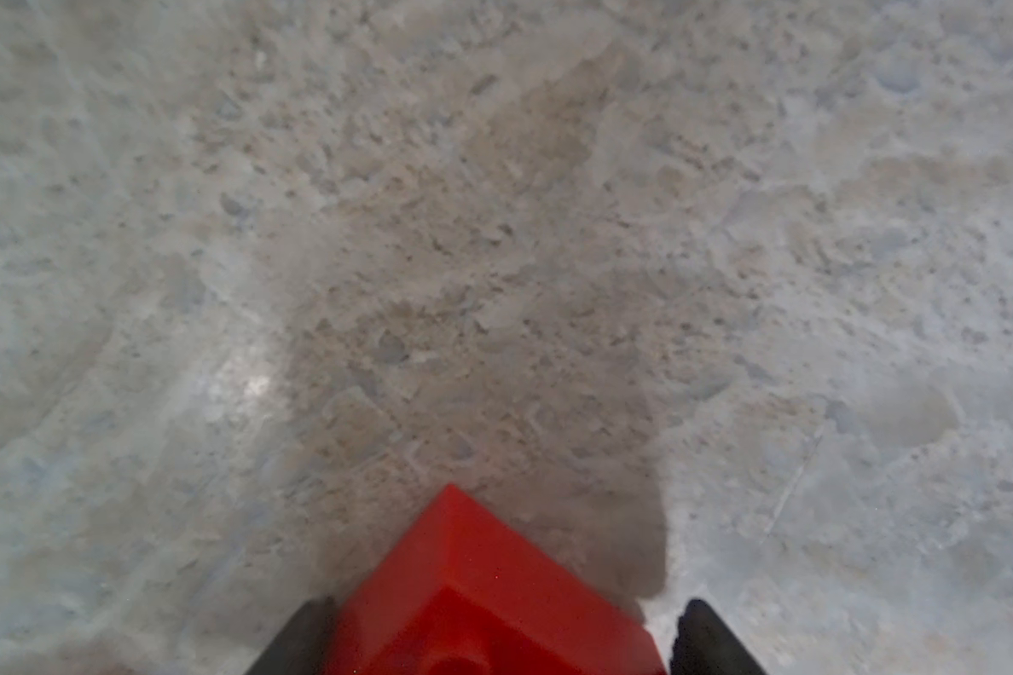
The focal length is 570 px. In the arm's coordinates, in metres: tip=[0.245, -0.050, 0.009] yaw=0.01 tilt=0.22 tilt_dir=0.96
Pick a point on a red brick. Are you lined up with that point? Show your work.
Red brick: pixel (473, 585)
Going straight down, the gripper lands at: (507, 619)
Gap right in the image ~ -0.007 m
Gap up in the image ~ 0.023 m
Image right, in the arm's axes = (cos(yaw), sin(yaw)) = (cos(0.01), sin(0.01)) = (1.000, 0.010)
Image up, in the arm's axes = (-sin(yaw), cos(yaw)) = (-0.010, 1.000)
Move = gap right * image right + gap up * image up = -0.007 * (1.000, 0.010) + 0.023 * (-0.010, 1.000) = (-0.007, 0.023) m
New position = tip + move = (0.245, -0.050) + (-0.007, 0.023) = (0.238, -0.027) m
Distance to move = sqrt((-0.007)**2 + 0.023**2) = 0.024 m
Lined up (within 0.02 m)? 0.024 >= 0.02, so no
